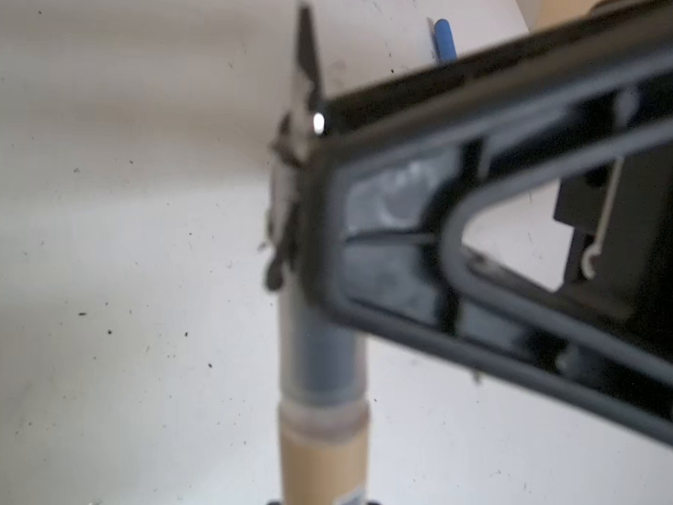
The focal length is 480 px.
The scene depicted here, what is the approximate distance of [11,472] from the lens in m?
0.135

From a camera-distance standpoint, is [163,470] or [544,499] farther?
[544,499]

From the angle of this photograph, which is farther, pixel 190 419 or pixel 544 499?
pixel 544 499

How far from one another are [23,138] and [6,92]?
0.65 inches

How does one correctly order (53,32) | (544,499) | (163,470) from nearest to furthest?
(163,470) → (53,32) → (544,499)

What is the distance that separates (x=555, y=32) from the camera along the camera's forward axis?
6.1 cm

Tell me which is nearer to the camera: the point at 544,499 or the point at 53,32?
the point at 53,32

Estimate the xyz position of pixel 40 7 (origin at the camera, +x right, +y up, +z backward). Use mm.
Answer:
(-114, 87, -182)

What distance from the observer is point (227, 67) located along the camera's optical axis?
0.237 meters

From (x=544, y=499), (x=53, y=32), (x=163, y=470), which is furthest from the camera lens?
(x=544, y=499)

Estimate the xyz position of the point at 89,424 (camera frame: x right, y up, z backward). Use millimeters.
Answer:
(-79, -51, -151)

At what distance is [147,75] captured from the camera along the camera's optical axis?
0.673ft

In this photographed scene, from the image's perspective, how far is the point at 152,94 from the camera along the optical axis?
20.4cm

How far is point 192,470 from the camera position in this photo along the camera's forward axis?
6.61 inches

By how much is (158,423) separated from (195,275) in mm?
53

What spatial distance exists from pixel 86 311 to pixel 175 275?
0.114ft

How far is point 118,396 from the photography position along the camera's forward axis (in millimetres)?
159

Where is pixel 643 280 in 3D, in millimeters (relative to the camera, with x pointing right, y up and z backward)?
(48, -4, -76)

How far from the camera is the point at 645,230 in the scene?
7.6 cm

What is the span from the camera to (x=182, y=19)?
228 mm

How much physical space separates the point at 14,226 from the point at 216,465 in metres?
0.103

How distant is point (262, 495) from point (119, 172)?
12.7 cm

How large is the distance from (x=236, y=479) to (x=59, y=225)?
0.346 feet
